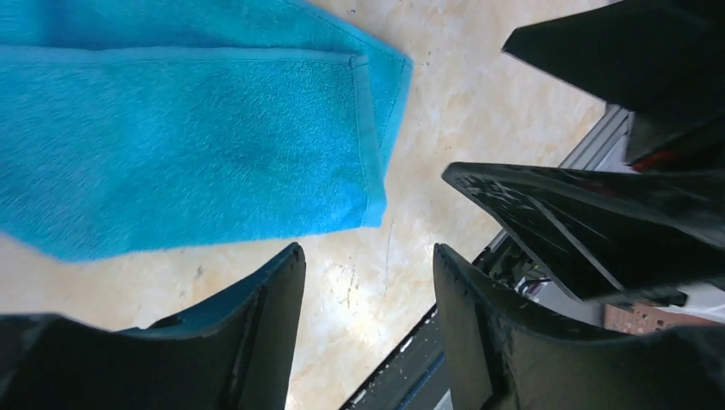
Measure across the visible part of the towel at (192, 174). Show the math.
Real size ≈ 9.5 cm
Endpoints: (192, 49), (192, 244)
Apparent size = 244 − 49 = 195 px
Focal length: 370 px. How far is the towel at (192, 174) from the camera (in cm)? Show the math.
Depth = focal length × real size ÷ apparent size = 370 × 9.5 ÷ 195 = 18.0 cm
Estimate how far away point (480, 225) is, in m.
0.389
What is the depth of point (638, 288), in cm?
12.9
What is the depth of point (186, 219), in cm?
18.3
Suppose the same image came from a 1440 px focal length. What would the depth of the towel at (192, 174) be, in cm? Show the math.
Depth = focal length × real size ÷ apparent size = 1440 × 9.5 ÷ 195 = 70.2 cm
